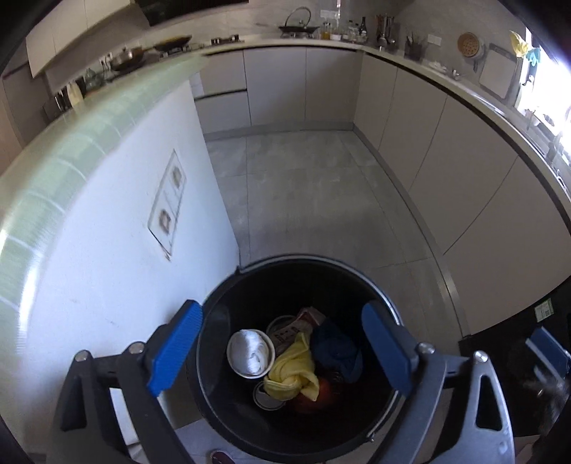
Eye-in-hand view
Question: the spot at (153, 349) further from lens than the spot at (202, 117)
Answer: No

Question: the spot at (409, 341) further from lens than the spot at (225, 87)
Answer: No

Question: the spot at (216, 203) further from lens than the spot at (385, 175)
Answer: No

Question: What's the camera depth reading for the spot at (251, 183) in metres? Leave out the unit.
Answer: 1.32

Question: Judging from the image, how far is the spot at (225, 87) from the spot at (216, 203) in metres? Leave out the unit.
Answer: 1.16

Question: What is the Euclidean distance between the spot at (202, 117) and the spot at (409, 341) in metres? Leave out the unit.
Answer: 1.83

